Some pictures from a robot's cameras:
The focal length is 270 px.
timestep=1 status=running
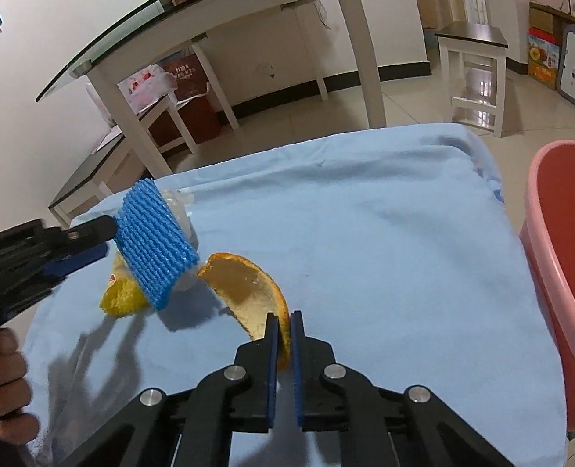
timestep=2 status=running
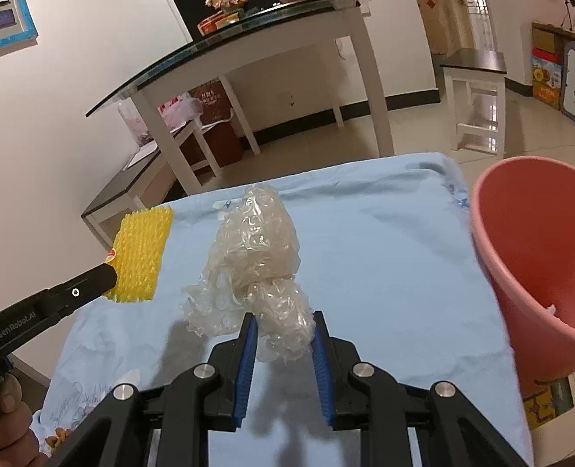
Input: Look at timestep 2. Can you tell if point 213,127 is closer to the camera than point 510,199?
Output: no
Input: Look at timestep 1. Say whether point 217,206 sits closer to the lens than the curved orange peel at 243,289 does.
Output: no
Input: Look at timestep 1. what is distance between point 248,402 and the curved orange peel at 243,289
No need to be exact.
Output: 81 millimetres
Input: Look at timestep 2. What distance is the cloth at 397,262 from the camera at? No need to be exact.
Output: 212 millimetres
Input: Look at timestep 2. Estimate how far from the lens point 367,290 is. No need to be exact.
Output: 204 millimetres
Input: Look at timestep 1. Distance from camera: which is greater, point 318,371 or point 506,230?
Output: point 506,230
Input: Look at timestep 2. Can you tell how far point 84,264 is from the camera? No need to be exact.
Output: 895 millimetres
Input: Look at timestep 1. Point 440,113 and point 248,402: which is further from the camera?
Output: point 440,113
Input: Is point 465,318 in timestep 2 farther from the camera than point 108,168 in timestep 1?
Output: no
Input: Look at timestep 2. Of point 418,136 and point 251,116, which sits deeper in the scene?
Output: point 251,116
